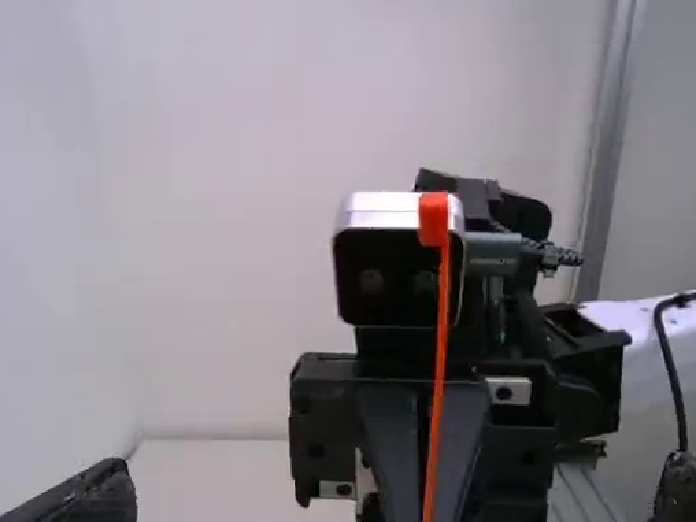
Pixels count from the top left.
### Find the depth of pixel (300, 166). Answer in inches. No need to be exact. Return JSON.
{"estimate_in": 34}

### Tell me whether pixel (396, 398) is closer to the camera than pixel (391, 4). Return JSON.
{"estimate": true}

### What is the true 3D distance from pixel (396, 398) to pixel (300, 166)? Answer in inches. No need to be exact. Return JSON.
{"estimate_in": 29}

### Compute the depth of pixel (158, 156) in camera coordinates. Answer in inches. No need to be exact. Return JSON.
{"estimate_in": 35}

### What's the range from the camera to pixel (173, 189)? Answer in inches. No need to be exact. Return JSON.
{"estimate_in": 35}

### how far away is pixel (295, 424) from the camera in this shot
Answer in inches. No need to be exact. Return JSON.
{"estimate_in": 8}

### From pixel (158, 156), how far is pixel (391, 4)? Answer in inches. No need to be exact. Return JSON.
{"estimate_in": 17}

